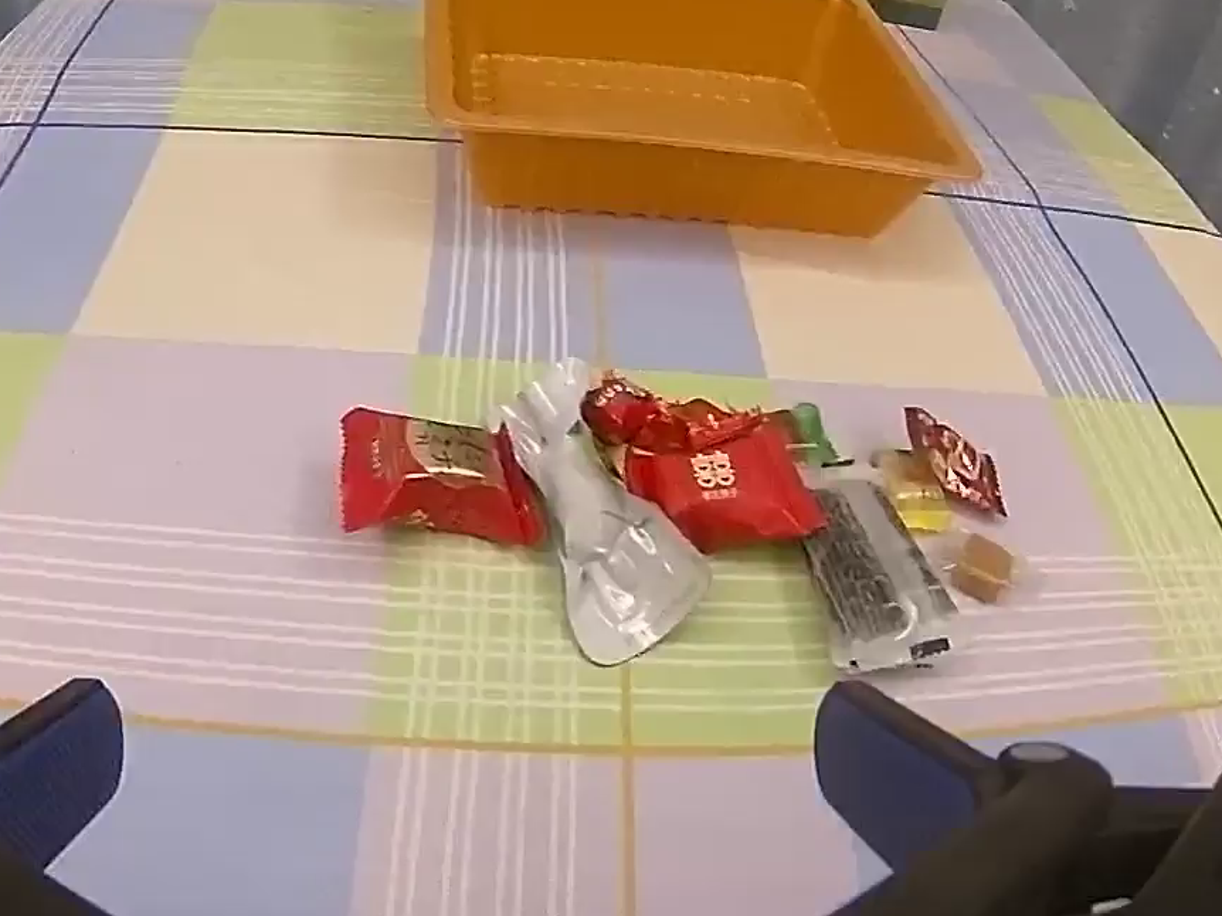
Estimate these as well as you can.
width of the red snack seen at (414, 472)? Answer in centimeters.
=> about 3.6 centimeters
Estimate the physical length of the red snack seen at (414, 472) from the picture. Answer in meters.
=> about 0.065 meters
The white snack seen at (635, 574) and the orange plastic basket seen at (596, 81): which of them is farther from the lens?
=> the orange plastic basket
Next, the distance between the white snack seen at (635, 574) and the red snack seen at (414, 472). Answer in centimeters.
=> about 7.8 centimeters
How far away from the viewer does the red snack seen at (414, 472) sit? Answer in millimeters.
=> about 339 millimeters
